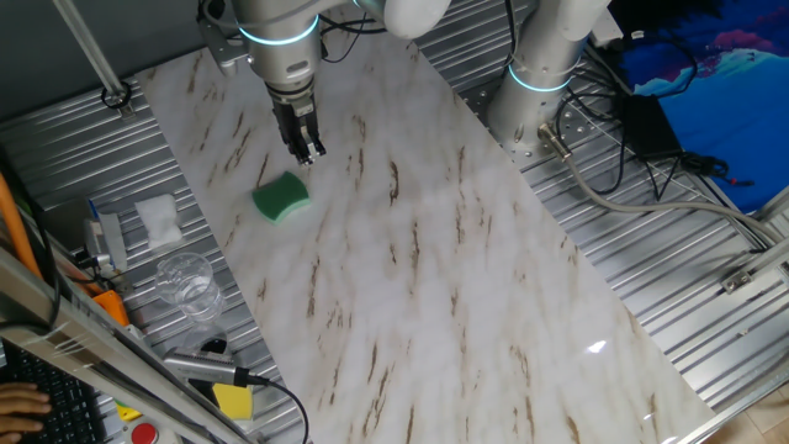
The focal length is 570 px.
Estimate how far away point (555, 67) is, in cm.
102.7
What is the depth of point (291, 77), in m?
0.737
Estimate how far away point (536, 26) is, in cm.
97.5
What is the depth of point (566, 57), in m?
1.010
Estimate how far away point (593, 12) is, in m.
0.927
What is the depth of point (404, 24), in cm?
63.5
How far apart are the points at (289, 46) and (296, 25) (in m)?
0.033
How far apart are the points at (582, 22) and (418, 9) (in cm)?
43.0
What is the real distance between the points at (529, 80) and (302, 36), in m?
0.526
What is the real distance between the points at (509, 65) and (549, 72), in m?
0.089
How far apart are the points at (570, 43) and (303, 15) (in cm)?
51.9
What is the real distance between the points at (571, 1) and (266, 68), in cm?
48.4
